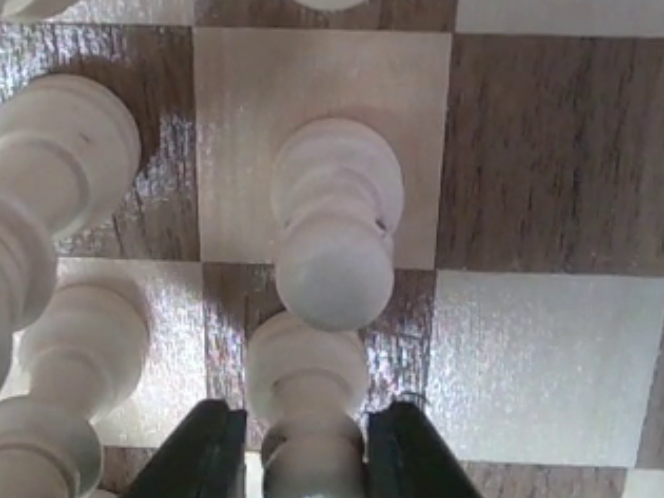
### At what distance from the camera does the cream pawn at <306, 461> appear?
The camera is 0.090 m from the cream pawn at <306, 461>.

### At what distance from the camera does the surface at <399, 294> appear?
The camera is 0.109 m from the surface at <399, 294>.

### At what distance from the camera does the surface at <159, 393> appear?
The camera is 0.117 m from the surface at <159, 393>.

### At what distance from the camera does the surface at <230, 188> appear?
The camera is 0.102 m from the surface at <230, 188>.

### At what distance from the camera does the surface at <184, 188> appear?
The camera is 0.102 m from the surface at <184, 188>.

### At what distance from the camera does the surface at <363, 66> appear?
The camera is 0.094 m from the surface at <363, 66>.

